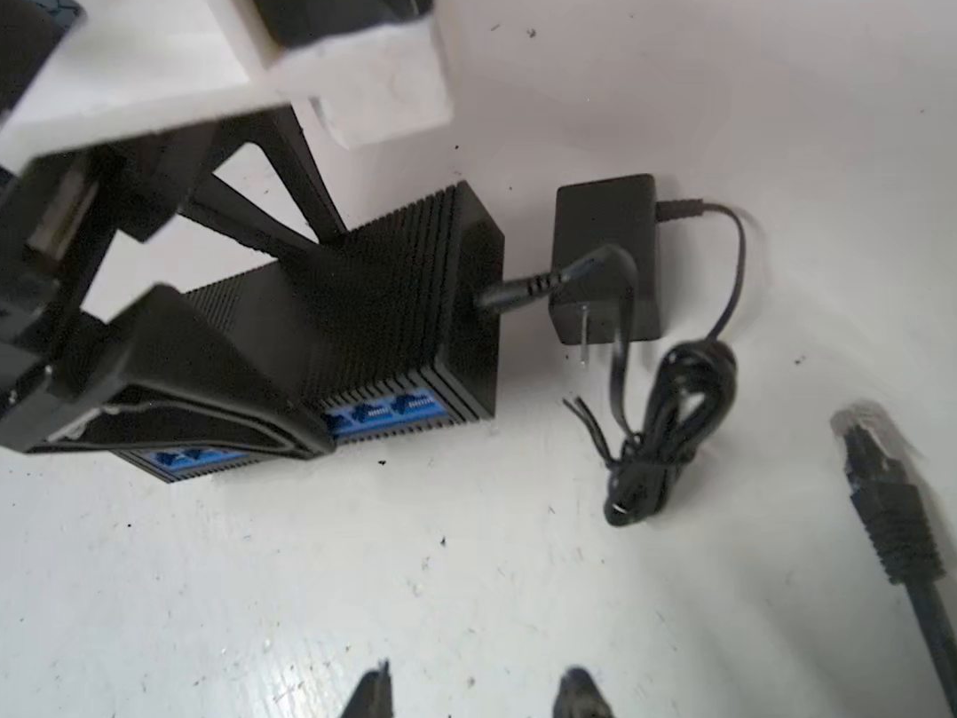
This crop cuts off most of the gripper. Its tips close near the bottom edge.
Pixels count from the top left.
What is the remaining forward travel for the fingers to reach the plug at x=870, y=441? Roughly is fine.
7 centimetres.
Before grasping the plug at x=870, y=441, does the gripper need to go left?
No.
